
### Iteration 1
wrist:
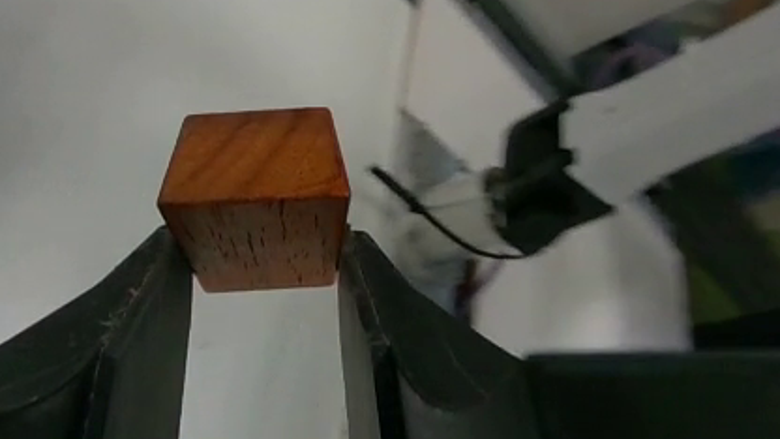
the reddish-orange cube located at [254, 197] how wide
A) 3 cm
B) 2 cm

A


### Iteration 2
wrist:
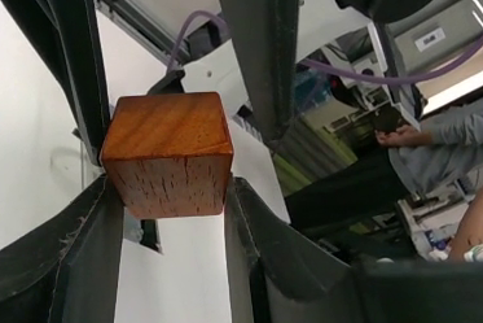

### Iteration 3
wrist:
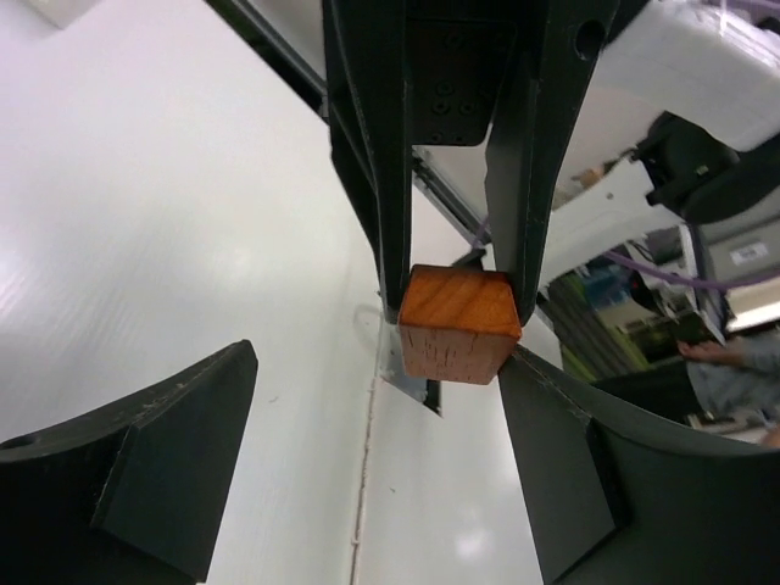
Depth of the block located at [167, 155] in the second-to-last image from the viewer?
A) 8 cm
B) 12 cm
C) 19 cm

B

